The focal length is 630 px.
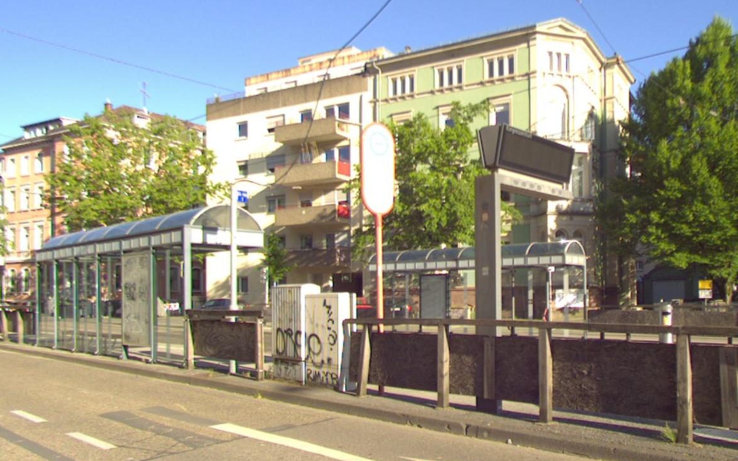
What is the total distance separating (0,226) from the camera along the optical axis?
5903 cm

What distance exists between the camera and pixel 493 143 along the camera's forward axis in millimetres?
7210

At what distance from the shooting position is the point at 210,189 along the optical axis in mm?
46635

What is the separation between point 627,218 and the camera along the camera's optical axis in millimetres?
35049

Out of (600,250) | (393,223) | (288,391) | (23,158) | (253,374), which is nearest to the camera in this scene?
(288,391)

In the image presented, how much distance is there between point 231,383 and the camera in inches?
381

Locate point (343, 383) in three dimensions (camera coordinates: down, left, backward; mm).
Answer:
(2067, 331, -8747)

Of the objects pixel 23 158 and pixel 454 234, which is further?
pixel 23 158

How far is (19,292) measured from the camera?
63.5 meters

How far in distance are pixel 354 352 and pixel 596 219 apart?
85.7 feet

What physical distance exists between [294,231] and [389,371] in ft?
122

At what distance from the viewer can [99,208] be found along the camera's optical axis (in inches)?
1668

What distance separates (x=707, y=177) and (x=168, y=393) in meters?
25.6

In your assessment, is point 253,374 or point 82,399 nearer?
point 82,399

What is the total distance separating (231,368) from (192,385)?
69 cm

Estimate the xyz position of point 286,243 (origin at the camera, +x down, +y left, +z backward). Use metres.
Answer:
(0.94, 5.56, -45.01)

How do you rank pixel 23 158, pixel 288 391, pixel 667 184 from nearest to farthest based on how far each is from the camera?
1. pixel 288 391
2. pixel 667 184
3. pixel 23 158

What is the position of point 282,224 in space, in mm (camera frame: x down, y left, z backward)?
(-297, 5647, -43393)

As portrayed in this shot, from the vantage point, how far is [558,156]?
7.91 meters

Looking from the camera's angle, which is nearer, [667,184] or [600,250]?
[667,184]

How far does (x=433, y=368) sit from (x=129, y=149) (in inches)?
1825

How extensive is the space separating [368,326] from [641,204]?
24.4m

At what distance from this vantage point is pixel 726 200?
28.4m
